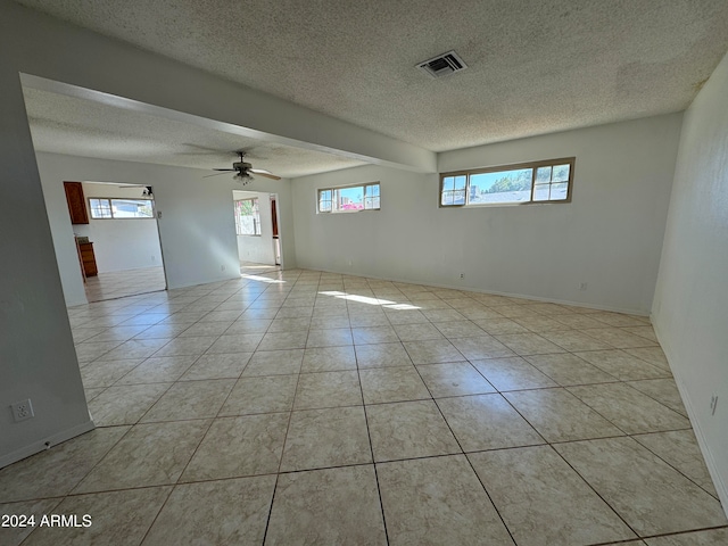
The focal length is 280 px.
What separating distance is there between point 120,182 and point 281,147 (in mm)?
3207

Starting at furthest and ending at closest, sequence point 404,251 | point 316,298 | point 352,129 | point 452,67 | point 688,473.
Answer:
point 404,251, point 316,298, point 352,129, point 452,67, point 688,473

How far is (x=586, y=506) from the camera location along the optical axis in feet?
4.25

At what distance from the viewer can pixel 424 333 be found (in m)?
3.31

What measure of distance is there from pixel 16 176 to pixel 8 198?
0.12m

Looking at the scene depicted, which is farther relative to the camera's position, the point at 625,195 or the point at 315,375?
the point at 625,195

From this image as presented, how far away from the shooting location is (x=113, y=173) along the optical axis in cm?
496

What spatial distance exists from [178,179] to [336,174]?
128 inches

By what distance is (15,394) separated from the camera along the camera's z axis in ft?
5.15

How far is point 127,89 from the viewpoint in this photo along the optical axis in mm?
1882

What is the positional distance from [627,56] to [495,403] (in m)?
2.70

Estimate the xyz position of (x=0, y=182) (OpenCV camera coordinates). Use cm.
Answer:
(-186, -46, 145)

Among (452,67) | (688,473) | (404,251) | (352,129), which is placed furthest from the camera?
(404,251)

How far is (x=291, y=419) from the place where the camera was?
1920 mm

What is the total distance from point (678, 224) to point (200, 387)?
4729 mm

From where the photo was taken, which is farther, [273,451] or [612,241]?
[612,241]

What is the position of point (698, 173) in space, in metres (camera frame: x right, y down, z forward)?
(2.80, -0.83, 2.37)

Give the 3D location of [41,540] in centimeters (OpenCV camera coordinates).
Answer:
(-136, 113, 120)

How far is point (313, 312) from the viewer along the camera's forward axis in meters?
4.20

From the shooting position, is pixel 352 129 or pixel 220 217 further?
pixel 220 217

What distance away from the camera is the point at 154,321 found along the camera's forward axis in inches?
156

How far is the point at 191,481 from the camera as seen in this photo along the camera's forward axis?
146cm

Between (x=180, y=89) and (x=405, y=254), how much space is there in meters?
4.51
